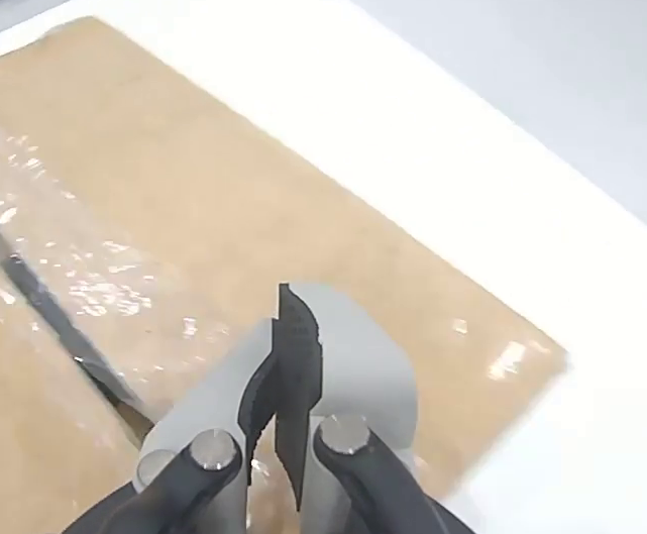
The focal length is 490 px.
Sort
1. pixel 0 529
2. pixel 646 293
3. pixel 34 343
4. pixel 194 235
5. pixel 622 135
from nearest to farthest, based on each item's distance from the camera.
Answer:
pixel 0 529 → pixel 34 343 → pixel 194 235 → pixel 646 293 → pixel 622 135

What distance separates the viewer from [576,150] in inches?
49.59

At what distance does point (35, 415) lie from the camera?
150 millimetres

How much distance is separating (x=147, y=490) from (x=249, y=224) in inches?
5.44

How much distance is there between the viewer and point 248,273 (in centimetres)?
18.5

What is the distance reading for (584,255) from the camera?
0.380 metres

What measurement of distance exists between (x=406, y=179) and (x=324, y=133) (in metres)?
0.090

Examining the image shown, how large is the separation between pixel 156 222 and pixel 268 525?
12.6cm

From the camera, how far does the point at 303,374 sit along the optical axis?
3.93 inches

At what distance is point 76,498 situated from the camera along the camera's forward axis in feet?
0.443

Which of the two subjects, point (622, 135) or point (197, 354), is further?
point (622, 135)

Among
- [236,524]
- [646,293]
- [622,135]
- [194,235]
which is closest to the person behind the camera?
[236,524]

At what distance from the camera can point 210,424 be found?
89mm

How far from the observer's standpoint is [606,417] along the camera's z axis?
312mm

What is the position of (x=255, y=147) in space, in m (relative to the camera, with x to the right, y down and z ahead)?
(-0.033, -0.053, 0.226)

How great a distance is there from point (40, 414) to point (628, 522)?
321 mm

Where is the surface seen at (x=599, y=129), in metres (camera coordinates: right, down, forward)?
(0.685, -0.342, 1.296)

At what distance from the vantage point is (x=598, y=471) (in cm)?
29.4

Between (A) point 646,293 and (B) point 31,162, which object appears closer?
(B) point 31,162

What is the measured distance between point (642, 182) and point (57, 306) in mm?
1352

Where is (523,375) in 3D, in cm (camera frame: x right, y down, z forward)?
(6.5, 3.7, 16.3)

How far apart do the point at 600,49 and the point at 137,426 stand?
1.693 metres

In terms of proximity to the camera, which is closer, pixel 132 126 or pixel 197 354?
pixel 197 354
